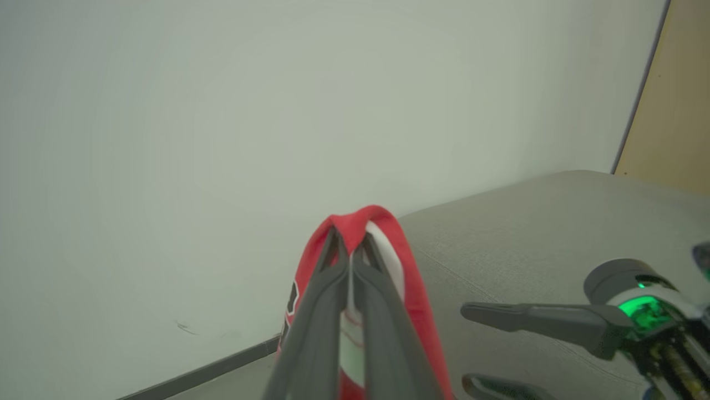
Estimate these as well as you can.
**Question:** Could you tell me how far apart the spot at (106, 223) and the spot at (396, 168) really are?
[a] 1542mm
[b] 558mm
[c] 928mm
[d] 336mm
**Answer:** [b]

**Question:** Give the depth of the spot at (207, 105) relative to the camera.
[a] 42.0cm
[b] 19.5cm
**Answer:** [a]

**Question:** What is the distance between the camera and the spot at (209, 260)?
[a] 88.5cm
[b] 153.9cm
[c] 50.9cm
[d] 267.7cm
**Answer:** [c]

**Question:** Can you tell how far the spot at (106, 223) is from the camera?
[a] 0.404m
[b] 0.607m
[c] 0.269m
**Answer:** [a]

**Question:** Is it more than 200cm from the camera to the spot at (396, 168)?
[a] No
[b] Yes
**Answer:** [a]

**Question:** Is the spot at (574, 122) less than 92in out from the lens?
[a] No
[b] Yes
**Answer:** [b]

